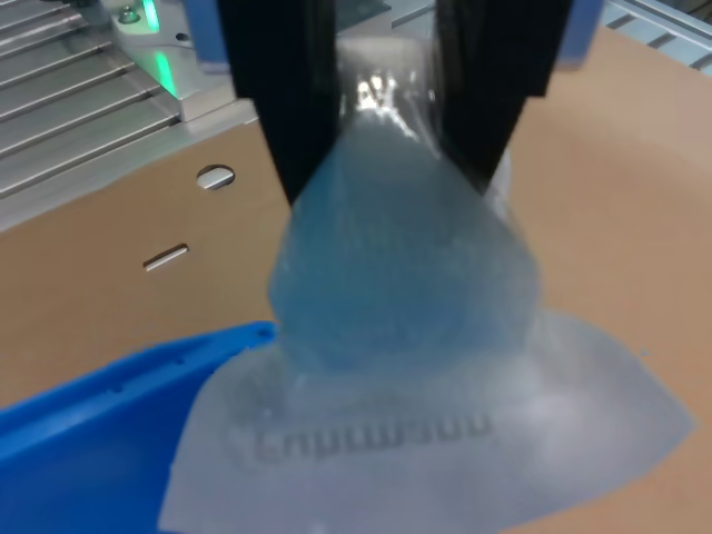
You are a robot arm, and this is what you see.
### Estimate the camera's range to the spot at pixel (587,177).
around 17.8 in

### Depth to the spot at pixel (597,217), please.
around 16.8 in

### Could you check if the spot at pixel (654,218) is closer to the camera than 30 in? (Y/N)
Y

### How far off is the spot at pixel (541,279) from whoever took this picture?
around 15.5 in

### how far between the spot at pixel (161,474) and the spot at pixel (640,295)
around 11.0 in

